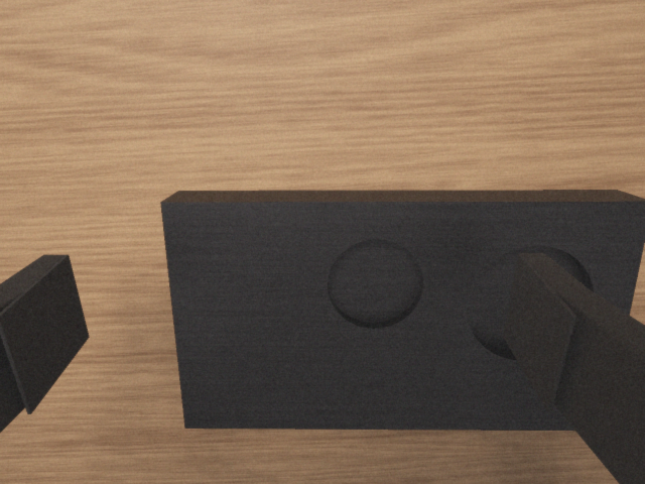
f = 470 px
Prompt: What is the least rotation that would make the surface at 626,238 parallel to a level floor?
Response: 0 deg

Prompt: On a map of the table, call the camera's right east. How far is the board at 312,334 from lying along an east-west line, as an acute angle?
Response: 0 deg

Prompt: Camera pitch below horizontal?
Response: 73 deg

